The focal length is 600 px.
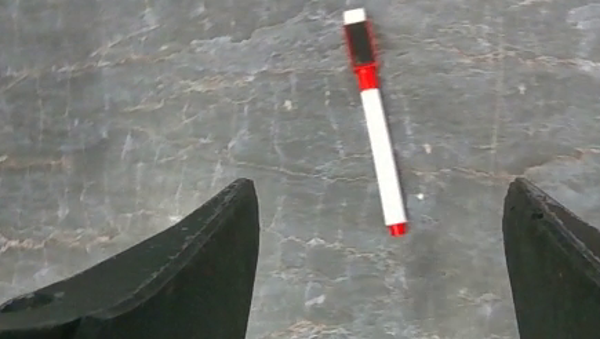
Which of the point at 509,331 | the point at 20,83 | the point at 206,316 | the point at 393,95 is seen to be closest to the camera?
the point at 206,316

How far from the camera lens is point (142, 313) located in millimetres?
81

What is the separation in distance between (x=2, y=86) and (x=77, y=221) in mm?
81

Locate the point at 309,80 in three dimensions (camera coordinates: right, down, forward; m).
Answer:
(0.006, -0.045, 0.301)

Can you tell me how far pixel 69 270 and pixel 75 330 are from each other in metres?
0.252

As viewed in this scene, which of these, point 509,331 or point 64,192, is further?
point 64,192

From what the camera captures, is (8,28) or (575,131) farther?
(8,28)

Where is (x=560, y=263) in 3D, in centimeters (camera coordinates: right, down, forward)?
(4.3, 1.6, 9.5)

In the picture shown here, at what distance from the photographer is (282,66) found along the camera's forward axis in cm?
30.4

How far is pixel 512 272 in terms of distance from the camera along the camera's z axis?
0.134 metres

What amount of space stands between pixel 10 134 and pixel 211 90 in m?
0.100

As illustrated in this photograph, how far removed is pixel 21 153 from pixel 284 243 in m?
0.137

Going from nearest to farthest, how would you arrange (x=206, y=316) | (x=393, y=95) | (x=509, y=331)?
(x=206, y=316)
(x=509, y=331)
(x=393, y=95)

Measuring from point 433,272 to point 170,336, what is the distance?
8.18 inches

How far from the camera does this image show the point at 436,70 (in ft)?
0.963

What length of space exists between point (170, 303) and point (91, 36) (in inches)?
10.18

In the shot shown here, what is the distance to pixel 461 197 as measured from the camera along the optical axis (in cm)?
28.4

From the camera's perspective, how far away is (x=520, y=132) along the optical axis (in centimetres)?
28.4

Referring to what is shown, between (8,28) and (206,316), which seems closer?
(206,316)

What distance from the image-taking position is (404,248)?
28.4 centimetres

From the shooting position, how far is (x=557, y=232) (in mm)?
101

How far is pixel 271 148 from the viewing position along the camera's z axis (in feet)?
0.980

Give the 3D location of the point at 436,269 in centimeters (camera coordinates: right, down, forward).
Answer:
(6.5, 4.7, 28.1)
